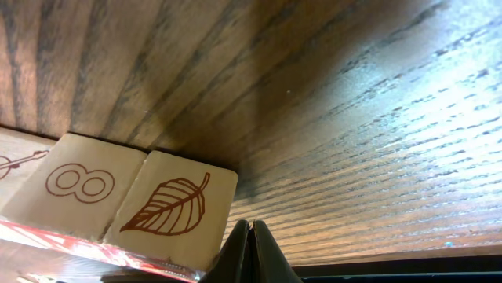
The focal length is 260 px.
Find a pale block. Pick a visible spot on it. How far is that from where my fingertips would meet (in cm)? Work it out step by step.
Where the fingertips would meet: pixel (248, 234), depth ~ 9.5 cm
Pale block: pixel (67, 200), depth ~ 7.5 cm
Ahead = object depth - fingertip depth = 7.5 - 9.5 = -2.0 cm
Right of the fingertips ~ -5.4 cm
Down from the fingertips ~ -1.7 cm
Distance = sqrt(ahead**2 + right**2 + down**2) = sqrt((-2.0)**2 + (-5.4)**2 + (-1.7)**2) = 6.0 cm
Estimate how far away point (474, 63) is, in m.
0.044
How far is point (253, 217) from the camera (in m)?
0.114
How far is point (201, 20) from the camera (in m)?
0.048
